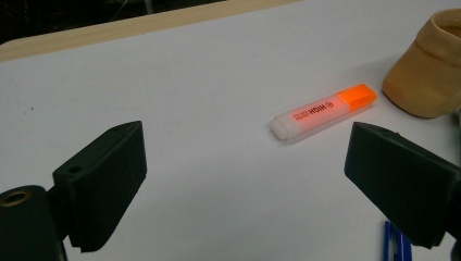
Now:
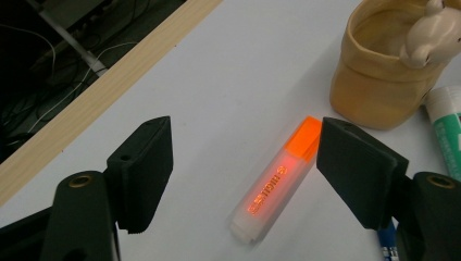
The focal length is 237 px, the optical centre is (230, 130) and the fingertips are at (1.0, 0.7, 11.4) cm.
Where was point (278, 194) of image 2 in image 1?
[323, 116]
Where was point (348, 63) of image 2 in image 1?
[419, 42]
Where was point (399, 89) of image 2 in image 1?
[453, 73]
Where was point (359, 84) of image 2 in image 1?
[420, 63]
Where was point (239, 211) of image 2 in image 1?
[286, 114]
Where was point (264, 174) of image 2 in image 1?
[314, 102]
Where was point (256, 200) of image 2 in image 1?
[302, 112]
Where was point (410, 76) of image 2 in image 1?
out of view
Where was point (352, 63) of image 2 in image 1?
[424, 42]
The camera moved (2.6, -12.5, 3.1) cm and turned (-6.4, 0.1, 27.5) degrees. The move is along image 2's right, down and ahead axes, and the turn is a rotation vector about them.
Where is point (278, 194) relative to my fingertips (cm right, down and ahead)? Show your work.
In image 1: (323, 116)
Lens distortion: small
Corrected for the turn = (323, 116) rotated by (6.4, -0.1, -27.5) degrees = (301, 48)
Parallax in y = 48 − 194 = -146 px
Pixels from centre = 48 − 130 = -82 px
Depth = (focal length × move down − pixels from centre × move ahead) / parallax = (237 × (-12.5) − (-82) × 3.1) / (-146) = (-2962.5 − (-254.2)) / (-146) = -2708.3 / (-146) = 18.6 cm
Right of the camera = (x − centre x) × depth / focal length = (278 − 230) × 18.6 / 237 = 3.8 cm
Down from the camera = (y − centre y) × depth / focal length = (194 − 130) × 18.6 / 237 = 5.0 cm
From the fingertips = (right, down, depth) − fingertips = (3.8, 5.0, 18.6) − (1.0, 0.7, 11.4) = (2.8, 4.3, 7.2) cm
Between the fingers? no
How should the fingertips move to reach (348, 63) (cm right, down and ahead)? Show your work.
In image 1: (419, 42)
Lens distortion: small
Corrected for the turn = (419, 42) rotated by (6.4, -0.1, -27.5) degrees = (359, -73)
Parallax in y = -73 − 63 = -136 px
Pixels from centre = -73 − 130 = -203 px
Depth = (focal length × move down − pixels from centre × move ahead) / parallax = (237 × (-12.5) − (-203) × 3.1) / (-136) = (-2962.5 − (-629.3)) / (-136) = -2333.2 / (-136) = 17.2 cm
Right of the camera = (x − centre x) × depth / focal length = (348 − 230) × 17.2 / 237 = 8.6 cm
Down from the camera = (y − centre y) × depth / focal length = (63 − 130) × 17.2 / 237 = -4.9 cm
From the fingertips = (right, down, depth) − fingertips = (8.6, -4.9, 17.2) − (1.0, 0.7, 11.4) = (7.6, -5.6, 5.8) cm
Between the fingers? no
